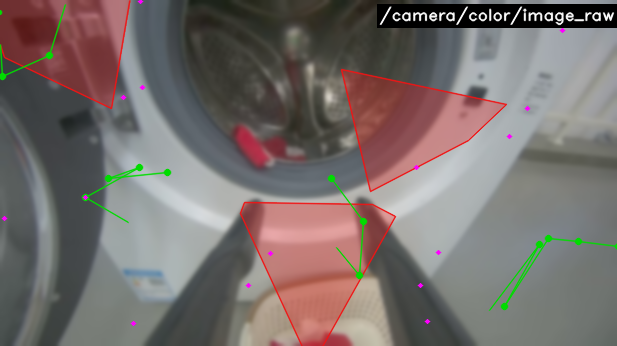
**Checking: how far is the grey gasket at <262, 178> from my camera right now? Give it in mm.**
Its depth is about 332 millimetres.

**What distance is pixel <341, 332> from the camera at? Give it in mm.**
465 millimetres from the camera.

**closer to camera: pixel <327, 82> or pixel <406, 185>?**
Pretty sure it's pixel <406, 185>.

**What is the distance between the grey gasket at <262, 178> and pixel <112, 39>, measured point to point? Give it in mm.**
They're about 215 millimetres apart.

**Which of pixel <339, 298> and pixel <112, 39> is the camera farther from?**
Pixel <339, 298>.

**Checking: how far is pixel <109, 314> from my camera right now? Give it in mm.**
422 millimetres.

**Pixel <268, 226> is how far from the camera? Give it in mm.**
I'd say 371 millimetres.

